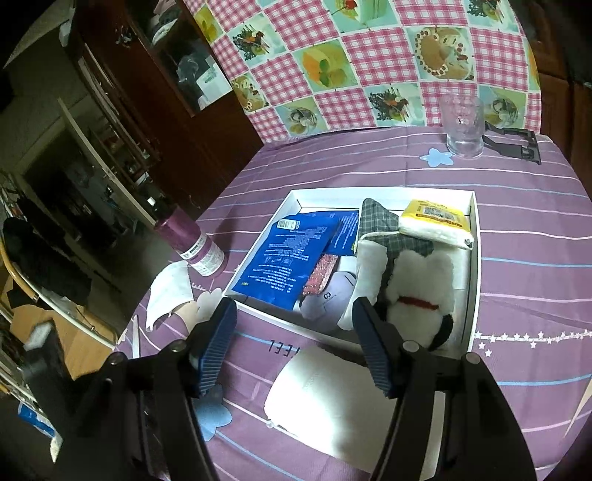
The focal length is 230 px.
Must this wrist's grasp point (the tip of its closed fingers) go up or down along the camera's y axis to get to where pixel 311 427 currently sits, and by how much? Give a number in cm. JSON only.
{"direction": "down", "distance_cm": 8.7}

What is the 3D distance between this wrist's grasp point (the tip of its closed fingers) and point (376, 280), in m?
0.084

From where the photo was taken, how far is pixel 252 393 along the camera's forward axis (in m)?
0.205

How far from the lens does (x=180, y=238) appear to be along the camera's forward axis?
12.24 inches

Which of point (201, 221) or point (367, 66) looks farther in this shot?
point (201, 221)

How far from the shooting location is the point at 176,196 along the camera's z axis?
136.3 centimetres

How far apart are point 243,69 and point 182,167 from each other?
74.9 cm

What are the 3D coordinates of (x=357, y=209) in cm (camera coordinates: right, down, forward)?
(9.2, -5.0, 31.5)

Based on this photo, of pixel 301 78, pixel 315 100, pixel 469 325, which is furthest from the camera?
pixel 315 100

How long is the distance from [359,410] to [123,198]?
2316mm

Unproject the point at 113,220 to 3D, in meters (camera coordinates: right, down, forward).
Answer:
(-2.991, -0.393, 2.915)

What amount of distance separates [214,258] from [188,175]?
911mm

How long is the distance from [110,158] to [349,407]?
2457 mm

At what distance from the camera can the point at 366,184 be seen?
354 mm

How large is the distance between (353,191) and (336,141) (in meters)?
0.275

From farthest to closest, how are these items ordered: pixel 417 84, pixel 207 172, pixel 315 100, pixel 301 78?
pixel 207 172
pixel 315 100
pixel 301 78
pixel 417 84

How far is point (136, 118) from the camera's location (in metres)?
0.826

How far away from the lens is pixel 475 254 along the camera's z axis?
16.4cm

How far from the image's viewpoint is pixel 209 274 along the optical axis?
1.189 ft

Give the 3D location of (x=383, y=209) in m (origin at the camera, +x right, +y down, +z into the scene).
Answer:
(0.092, -0.035, 0.219)

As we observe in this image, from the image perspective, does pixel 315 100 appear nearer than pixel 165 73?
Yes

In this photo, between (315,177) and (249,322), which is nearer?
(249,322)

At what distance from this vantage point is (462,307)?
15.9 centimetres

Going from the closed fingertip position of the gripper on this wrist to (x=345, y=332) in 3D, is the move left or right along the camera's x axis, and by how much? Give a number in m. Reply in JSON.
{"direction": "right", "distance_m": 0.046}

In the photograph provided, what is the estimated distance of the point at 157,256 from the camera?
195.5 centimetres

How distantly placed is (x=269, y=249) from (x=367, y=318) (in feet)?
0.703

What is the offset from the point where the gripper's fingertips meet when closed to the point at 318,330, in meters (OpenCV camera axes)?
(0.023, 0.044, 0.072)
